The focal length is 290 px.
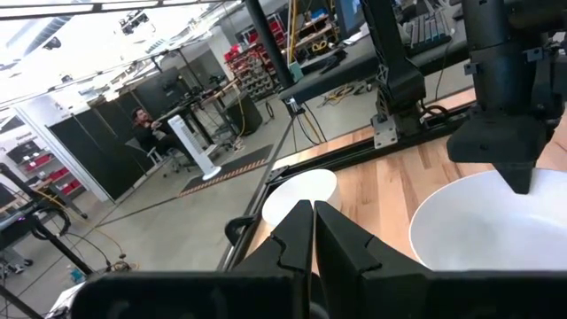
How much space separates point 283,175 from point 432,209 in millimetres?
487

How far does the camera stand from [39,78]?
4.268 meters

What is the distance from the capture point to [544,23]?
21.3 centimetres

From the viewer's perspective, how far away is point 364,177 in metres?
0.580

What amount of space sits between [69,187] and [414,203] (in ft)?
18.577

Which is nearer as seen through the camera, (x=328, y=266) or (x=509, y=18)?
(x=328, y=266)

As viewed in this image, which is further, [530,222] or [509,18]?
[530,222]

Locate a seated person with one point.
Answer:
(151,133)

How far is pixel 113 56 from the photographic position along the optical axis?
466.9 cm

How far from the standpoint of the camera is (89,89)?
471.9 centimetres

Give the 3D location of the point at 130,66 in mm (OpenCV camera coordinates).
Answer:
(-2672, -1642, 4897)

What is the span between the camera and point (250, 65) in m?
4.580

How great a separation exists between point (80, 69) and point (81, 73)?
0.225 feet

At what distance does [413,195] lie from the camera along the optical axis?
46.7 cm

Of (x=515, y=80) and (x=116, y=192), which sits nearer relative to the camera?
(x=515, y=80)

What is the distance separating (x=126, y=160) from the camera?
16.320ft

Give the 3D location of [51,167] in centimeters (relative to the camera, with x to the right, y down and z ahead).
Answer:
(-376.5, 7.6, 456.0)

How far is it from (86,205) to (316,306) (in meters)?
5.562

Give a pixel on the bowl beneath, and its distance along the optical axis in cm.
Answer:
[487, 221], 33.5 cm
